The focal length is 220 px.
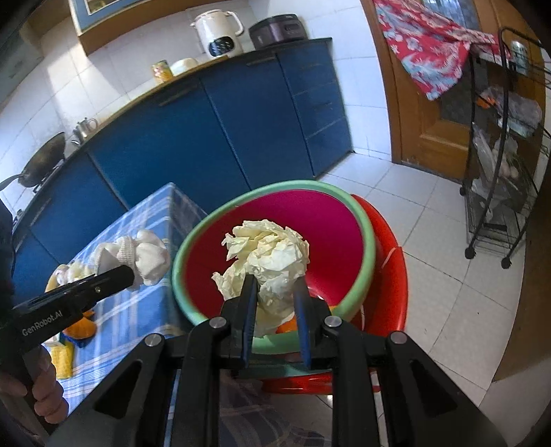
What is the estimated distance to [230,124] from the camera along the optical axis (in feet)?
2.505

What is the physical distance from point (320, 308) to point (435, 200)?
42.04 inches

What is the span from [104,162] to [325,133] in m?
1.062

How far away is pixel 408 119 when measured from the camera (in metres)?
0.860

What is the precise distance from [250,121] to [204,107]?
210mm

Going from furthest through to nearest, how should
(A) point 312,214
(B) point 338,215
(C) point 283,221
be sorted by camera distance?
(C) point 283,221
(A) point 312,214
(B) point 338,215

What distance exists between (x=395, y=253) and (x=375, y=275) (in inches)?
1.65

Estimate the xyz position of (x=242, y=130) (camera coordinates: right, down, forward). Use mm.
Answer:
(-134, -377, 806)

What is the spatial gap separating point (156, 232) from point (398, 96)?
1.150 m

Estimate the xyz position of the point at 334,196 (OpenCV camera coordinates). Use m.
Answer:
(0.080, -0.037, 0.283)

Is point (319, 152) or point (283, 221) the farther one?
point (319, 152)

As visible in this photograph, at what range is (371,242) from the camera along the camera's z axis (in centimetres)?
21.0

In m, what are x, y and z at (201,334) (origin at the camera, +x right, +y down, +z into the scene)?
(-0.027, 0.040, 0.067)

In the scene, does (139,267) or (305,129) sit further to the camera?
(305,129)

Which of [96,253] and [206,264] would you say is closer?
[96,253]

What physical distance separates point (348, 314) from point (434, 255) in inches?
28.82

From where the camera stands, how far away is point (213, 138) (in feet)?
2.452

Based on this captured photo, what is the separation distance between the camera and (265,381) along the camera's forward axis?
36.4 centimetres

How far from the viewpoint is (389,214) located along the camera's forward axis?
0.877 m

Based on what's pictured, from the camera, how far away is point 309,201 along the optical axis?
323mm

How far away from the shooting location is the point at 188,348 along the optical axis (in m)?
0.059

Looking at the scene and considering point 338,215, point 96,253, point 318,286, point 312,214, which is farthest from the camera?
point 318,286

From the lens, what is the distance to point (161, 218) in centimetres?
34.6
